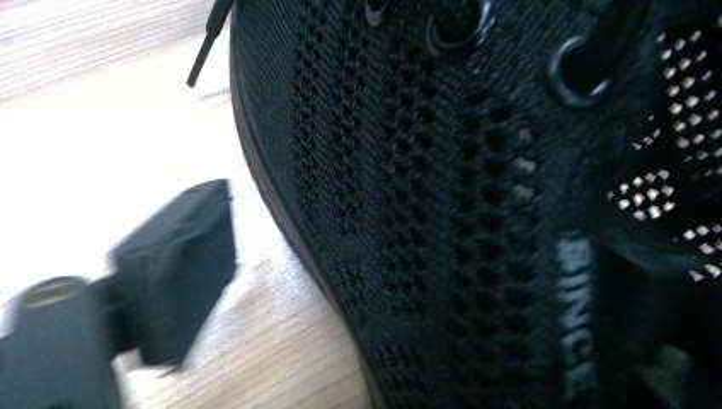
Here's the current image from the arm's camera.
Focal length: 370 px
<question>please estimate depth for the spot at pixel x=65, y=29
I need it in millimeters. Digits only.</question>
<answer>143</answer>
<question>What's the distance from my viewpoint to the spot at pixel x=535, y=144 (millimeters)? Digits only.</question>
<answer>64</answer>
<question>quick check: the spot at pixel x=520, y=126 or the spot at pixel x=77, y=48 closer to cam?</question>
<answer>spot at pixel x=520, y=126</answer>
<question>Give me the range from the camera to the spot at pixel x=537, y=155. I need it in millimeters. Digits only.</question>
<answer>64</answer>
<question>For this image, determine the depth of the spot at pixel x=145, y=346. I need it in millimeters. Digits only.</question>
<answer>63</answer>
